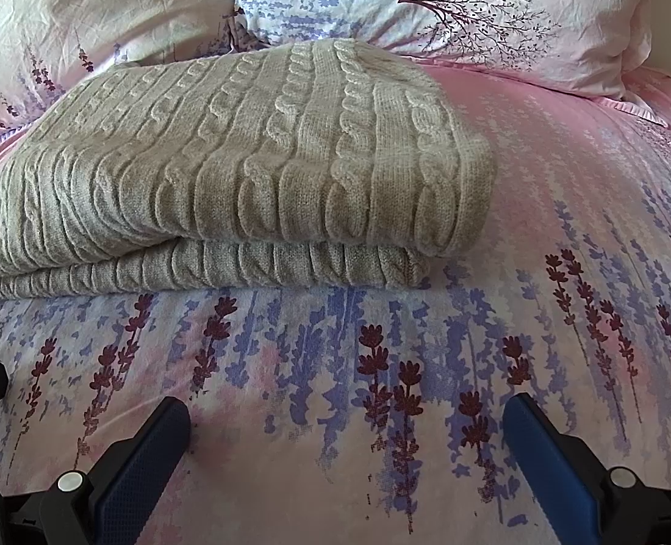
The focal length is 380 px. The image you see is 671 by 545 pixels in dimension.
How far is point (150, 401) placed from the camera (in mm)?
110

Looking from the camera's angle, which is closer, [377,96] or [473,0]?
[377,96]

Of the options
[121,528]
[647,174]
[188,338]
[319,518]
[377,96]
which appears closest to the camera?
[121,528]

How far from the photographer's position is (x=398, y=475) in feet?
0.31

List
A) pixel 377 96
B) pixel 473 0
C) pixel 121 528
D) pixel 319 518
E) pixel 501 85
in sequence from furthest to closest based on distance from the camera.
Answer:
pixel 501 85, pixel 473 0, pixel 377 96, pixel 319 518, pixel 121 528

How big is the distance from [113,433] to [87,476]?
0.05m

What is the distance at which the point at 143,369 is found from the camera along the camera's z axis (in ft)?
0.39

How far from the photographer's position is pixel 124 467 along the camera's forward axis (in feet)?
0.22

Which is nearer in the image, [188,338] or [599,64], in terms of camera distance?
[188,338]

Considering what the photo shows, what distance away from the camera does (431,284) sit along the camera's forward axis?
0.14 metres

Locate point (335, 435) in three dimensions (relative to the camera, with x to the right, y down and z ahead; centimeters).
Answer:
(0.0, 4.8, 10.3)

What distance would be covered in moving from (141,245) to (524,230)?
0.530ft

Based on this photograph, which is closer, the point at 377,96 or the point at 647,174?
the point at 377,96

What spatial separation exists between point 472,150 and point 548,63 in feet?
0.83

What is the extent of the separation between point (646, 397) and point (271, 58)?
24.5 centimetres

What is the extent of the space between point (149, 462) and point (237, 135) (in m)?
0.11

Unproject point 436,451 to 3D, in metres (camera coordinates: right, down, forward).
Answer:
(0.029, 0.052, 0.098)

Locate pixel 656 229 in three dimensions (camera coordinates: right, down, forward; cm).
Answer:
(18.9, -2.9, 16.1)

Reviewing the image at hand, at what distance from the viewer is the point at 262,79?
16.3cm

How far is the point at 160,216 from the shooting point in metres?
0.10

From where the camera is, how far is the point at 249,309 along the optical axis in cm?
13.4

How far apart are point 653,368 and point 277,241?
0.504ft

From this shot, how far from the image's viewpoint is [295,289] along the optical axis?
5.46 inches
